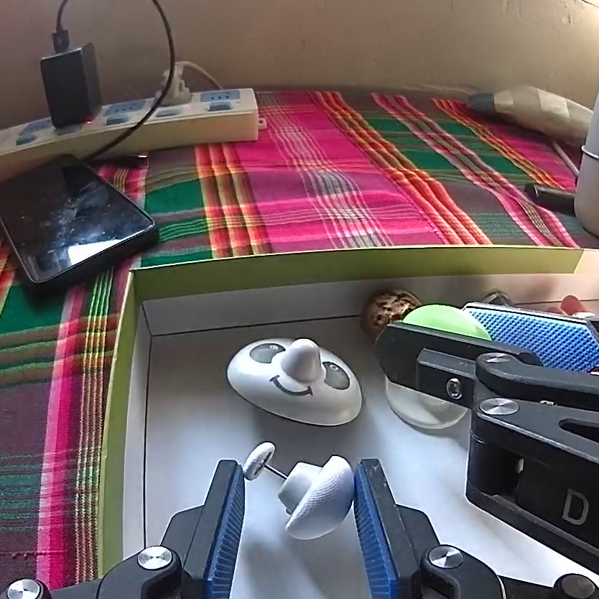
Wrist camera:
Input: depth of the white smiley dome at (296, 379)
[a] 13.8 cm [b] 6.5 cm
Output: [a] 13.8 cm
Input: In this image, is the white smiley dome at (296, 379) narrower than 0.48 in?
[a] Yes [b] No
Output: [b] No
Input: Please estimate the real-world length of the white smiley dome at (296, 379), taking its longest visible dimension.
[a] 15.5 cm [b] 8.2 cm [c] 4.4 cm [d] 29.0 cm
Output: [c] 4.4 cm
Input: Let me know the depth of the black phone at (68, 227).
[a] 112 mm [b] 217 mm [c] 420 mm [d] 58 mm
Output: [b] 217 mm
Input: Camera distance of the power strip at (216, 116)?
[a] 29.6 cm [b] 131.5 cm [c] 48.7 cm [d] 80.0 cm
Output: [a] 29.6 cm
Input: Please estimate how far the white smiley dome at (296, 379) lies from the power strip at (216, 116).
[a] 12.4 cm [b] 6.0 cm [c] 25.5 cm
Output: [c] 25.5 cm
